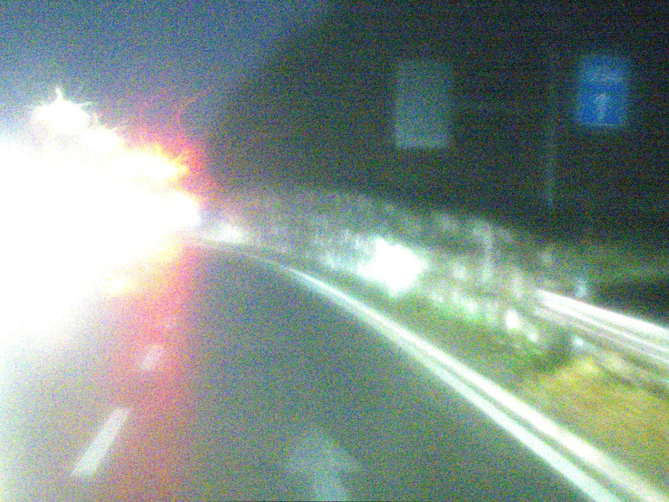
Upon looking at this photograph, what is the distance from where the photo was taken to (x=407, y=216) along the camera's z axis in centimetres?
2538

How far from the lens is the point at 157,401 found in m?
11.6

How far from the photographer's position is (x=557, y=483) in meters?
8.36

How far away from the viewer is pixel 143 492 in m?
8.09

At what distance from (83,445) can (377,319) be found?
12.8 m

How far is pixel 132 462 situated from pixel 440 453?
2.05 m

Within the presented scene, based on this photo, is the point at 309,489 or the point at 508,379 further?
the point at 508,379

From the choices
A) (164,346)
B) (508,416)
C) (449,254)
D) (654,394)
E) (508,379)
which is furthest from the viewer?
(449,254)

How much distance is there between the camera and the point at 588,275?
1503 centimetres

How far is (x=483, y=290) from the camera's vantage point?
20.1 metres

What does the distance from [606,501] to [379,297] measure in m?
17.9

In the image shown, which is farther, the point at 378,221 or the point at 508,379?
the point at 378,221

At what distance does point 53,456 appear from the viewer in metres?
9.27

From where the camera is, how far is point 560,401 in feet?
35.6

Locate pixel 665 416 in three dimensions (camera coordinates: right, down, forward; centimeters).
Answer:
(197, 98, 856)

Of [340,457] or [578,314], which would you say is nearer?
[340,457]

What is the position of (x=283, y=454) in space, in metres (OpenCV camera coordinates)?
(-0.33, 1.28, 9.08)

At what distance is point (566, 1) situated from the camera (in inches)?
516

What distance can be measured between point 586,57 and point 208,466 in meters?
6.05

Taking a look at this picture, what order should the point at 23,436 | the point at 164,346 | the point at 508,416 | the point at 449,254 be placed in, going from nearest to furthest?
the point at 23,436
the point at 508,416
the point at 164,346
the point at 449,254

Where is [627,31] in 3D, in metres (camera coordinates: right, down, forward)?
(2.65, -1.98, 13.02)

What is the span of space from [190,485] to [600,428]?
9.66ft

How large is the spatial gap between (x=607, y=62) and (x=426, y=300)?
10.4m
